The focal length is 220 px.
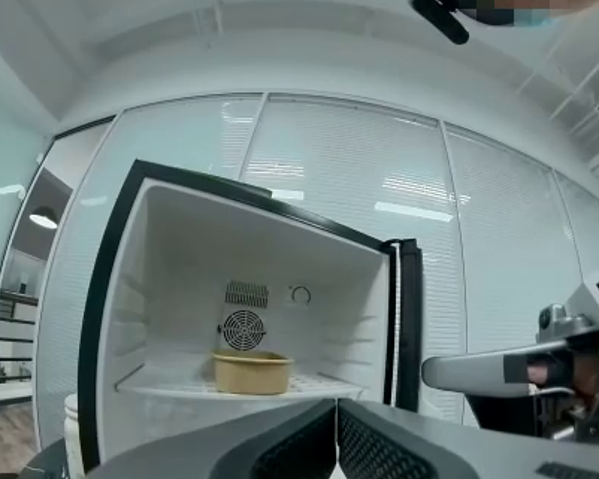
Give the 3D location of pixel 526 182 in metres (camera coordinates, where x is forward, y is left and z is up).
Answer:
(1.109, -1.496, 0.485)

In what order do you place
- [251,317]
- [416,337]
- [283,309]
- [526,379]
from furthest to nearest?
[283,309]
[251,317]
[416,337]
[526,379]

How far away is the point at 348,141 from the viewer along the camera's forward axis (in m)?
1.182

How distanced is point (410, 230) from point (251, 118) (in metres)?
1.056

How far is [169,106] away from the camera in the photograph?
1.380 m

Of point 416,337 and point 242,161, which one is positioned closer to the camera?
point 416,337

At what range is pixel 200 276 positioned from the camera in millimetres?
434

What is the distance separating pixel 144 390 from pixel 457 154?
1.621m

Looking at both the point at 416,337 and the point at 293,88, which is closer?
the point at 416,337

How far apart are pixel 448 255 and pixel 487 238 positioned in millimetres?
293

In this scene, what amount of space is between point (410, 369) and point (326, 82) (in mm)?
1625

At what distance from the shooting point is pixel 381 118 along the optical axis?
1.259m

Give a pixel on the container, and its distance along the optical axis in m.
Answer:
(251, 373), 0.254 m

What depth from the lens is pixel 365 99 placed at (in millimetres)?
1289

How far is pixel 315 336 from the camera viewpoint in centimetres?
48.4

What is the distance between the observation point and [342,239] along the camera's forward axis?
1.140ft

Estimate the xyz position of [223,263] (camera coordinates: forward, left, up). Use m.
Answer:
(0.441, 0.151, -0.044)

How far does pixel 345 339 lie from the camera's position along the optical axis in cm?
39.8
